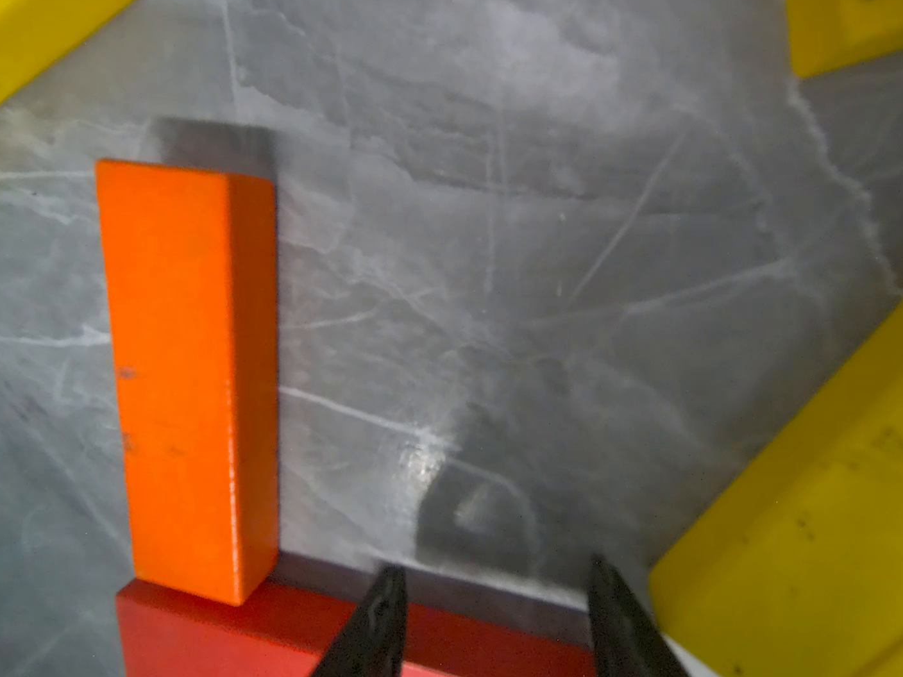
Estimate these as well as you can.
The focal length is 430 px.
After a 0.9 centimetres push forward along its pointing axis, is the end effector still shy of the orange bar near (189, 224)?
yes
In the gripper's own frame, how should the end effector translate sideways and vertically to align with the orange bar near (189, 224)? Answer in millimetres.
The alignment correction needed for the orange bar near (189, 224) in the gripper's frame is 56 millimetres left and 71 millimetres up.
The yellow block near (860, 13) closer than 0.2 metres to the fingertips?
yes
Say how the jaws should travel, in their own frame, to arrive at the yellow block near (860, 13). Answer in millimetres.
Move 49 millimetres right, 99 millimetres up and 7 millimetres forward.
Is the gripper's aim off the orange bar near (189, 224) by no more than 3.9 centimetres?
no
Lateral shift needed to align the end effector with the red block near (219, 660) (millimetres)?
Just about 64 millimetres left.
